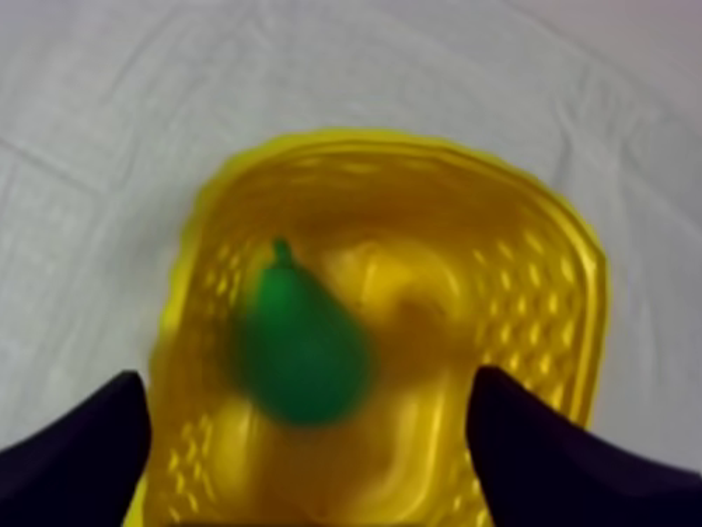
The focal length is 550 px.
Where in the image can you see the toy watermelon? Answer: Not in the image.
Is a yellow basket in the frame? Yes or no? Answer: Yes.
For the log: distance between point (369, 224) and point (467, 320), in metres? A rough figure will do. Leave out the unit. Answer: 0.08
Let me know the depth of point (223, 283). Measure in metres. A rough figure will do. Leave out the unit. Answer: 0.22
